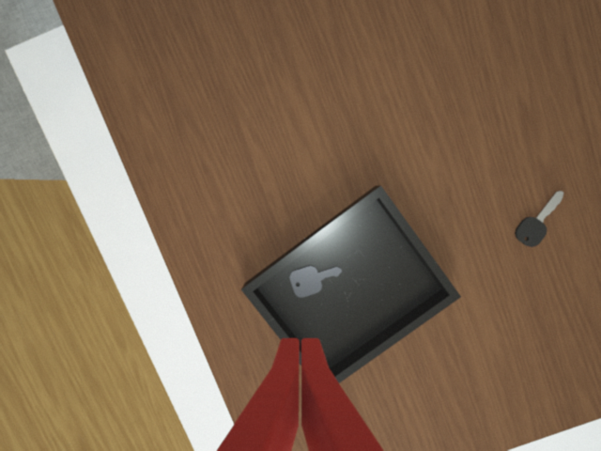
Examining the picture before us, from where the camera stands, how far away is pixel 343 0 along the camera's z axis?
1.029ft

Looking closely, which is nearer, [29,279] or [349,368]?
[349,368]

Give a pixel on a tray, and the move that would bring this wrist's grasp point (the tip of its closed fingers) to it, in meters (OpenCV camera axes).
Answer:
(364, 290), offset (0.060, 0.002, 0.187)

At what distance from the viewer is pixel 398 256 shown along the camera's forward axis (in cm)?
33.5

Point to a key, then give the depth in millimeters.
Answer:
(310,279), 334 millimeters

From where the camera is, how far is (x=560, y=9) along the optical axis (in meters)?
0.315

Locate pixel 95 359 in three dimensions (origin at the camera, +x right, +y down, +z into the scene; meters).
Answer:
(-0.406, 0.265, 0.725)

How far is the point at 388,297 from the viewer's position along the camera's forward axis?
340 millimetres

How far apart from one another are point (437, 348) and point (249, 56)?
0.317m

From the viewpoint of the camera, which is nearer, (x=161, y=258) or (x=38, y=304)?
(x=161, y=258)

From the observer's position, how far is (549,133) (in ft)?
1.071

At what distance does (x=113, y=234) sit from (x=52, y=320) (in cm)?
45.2

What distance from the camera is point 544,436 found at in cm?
35.9

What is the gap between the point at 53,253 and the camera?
2.392 ft

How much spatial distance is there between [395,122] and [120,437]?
76.5 centimetres

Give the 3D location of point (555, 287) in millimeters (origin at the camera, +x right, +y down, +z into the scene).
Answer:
(238, 58, 342)

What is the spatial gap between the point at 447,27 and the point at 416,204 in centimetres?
15.4

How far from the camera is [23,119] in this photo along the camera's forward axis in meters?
1.041

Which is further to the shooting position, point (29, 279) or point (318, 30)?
point (29, 279)
